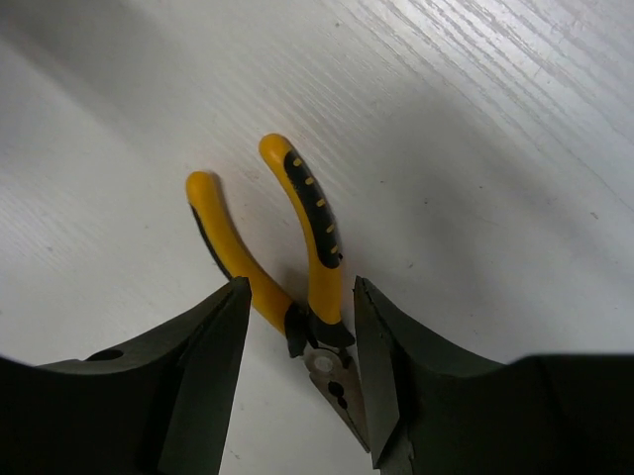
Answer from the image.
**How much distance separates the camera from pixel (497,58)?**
129 millimetres

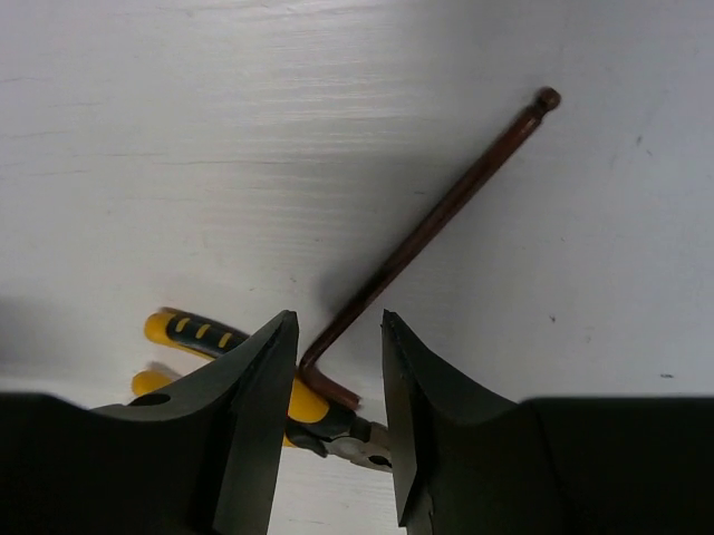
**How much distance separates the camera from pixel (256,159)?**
141 millimetres

